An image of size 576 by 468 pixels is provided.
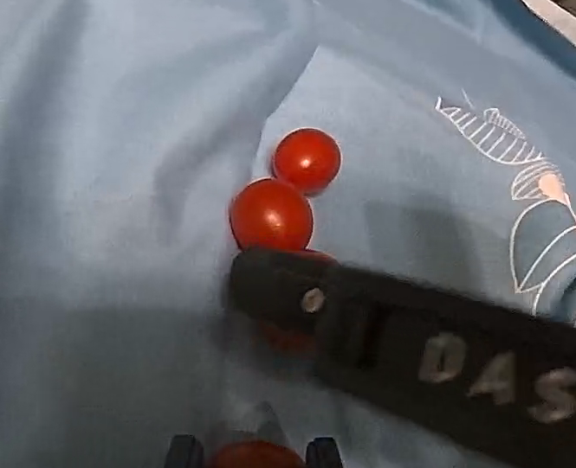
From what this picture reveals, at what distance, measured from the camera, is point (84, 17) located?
0.189 metres

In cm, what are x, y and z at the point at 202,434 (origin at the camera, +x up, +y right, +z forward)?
(-5.3, -2.3, 13.4)

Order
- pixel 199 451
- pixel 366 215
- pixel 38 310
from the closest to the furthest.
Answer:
pixel 199 451 → pixel 38 310 → pixel 366 215

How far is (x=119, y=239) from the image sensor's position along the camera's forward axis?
157 millimetres

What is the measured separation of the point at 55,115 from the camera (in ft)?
0.534

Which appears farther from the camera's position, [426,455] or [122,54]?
[122,54]

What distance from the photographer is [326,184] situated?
0.217 metres

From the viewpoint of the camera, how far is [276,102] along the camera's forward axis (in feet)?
0.755

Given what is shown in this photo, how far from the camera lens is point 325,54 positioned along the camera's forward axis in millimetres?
246

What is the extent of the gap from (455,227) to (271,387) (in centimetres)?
14.1

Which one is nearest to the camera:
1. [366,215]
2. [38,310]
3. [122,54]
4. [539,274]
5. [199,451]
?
[199,451]

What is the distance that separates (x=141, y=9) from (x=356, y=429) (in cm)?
18.2

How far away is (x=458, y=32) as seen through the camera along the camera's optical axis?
1.681ft

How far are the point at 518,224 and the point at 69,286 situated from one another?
230 millimetres

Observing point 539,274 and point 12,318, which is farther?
point 539,274

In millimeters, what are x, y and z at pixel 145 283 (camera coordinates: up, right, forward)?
(-14, -42, 153)

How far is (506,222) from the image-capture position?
0.270 m

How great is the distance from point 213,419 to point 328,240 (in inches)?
3.61

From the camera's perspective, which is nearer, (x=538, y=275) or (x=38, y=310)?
(x=38, y=310)

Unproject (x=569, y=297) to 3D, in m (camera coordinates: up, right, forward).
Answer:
(-0.027, 0.143, 0.242)

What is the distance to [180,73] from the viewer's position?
196 mm

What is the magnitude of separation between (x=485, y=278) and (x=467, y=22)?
1.313 feet

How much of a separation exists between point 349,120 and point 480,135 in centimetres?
8.5
